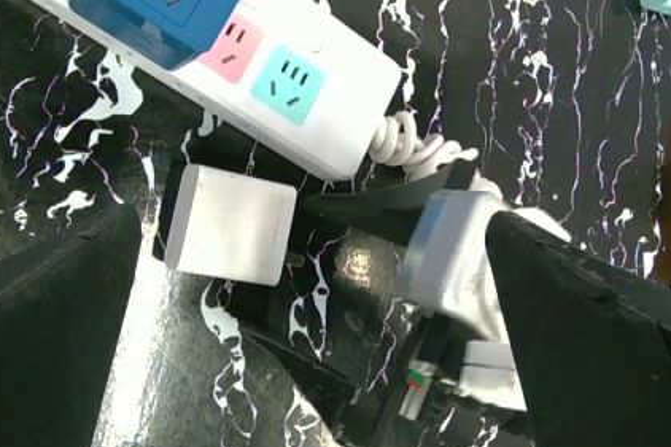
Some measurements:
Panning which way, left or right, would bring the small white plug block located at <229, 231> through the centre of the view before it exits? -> left
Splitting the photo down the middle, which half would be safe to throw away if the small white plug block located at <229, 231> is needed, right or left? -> right
